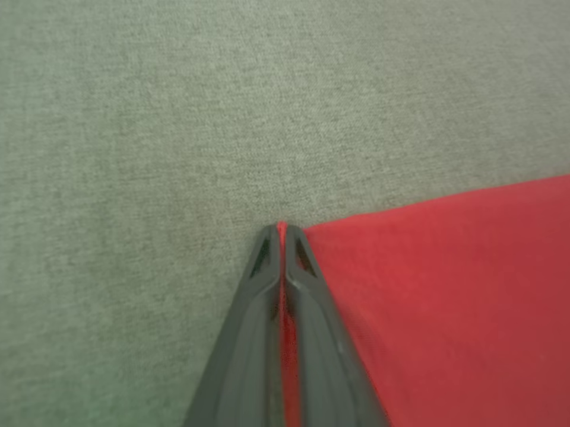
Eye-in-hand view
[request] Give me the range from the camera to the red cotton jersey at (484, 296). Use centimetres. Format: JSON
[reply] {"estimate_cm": 10.4}
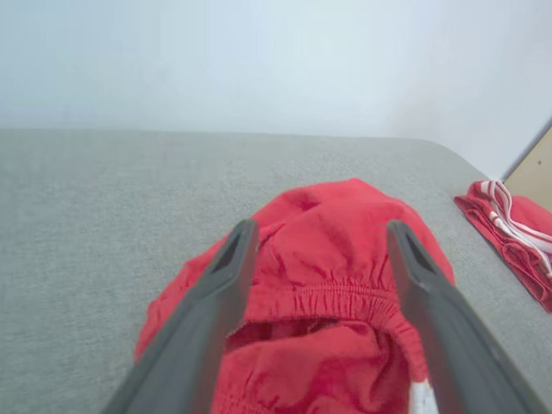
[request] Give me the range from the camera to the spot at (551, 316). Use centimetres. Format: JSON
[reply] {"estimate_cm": 29.4}
